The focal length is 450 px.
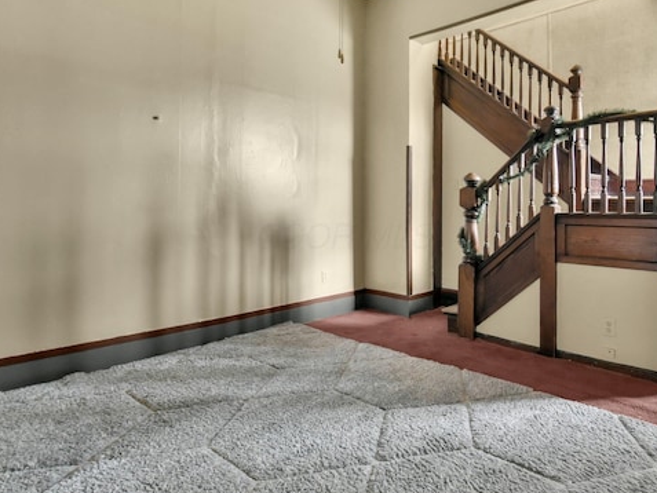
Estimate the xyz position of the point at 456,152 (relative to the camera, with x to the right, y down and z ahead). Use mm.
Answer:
(1502, -1104, 5163)

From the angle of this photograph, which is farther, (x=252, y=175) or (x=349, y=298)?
(x=349, y=298)

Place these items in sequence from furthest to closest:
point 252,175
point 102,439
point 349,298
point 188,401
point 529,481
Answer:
point 349,298 → point 252,175 → point 188,401 → point 102,439 → point 529,481

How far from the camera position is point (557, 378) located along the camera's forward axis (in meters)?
3.02

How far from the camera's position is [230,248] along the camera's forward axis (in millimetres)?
4003

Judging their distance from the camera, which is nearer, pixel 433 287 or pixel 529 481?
pixel 529 481

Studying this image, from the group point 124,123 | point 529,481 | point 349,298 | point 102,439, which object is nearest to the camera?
point 529,481

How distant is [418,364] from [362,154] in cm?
273

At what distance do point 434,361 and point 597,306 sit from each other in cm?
124

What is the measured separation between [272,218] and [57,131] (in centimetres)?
187

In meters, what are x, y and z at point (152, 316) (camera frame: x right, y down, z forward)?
(-1.36, 0.54, 3.55)

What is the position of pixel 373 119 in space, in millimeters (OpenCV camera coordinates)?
(528, -1467, 5107)

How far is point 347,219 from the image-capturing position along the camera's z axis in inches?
199

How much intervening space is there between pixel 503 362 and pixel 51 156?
3468 millimetres

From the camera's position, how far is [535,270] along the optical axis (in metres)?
3.54

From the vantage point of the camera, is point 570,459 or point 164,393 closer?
point 570,459

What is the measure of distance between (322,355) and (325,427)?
1.18 meters

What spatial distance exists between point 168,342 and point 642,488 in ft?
10.4

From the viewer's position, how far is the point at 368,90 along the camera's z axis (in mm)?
5150

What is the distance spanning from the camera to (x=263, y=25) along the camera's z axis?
13.6 ft

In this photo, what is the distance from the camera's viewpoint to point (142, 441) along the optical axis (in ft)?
7.36

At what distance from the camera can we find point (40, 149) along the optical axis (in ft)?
9.73

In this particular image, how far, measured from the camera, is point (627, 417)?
7.87 ft
